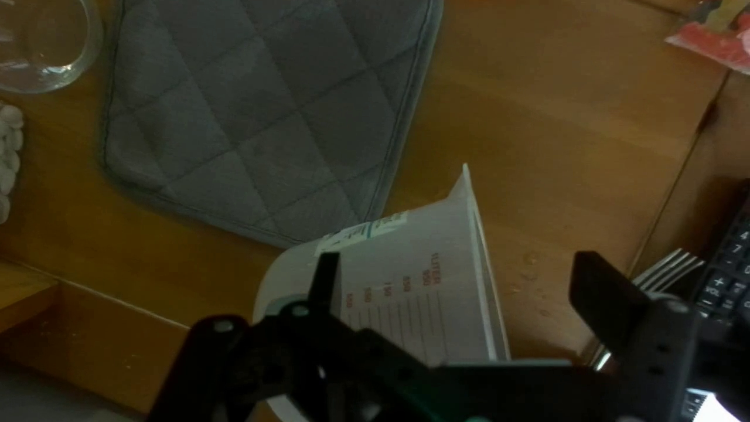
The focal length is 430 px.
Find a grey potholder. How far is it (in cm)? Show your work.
Location: (266, 87)
Edge pixels: (106, 123), (409, 123)
Size in the image = 409 - 106 = 303 px
Real size ≈ 21.0 cm
Distance = focal length · real size / size in the image = 430 · 21.0 / 303 = 29.8 cm
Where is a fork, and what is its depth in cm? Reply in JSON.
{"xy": [657, 279], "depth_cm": 27.3}
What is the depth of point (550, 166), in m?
0.28
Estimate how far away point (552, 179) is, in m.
0.28
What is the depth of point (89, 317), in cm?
33.3
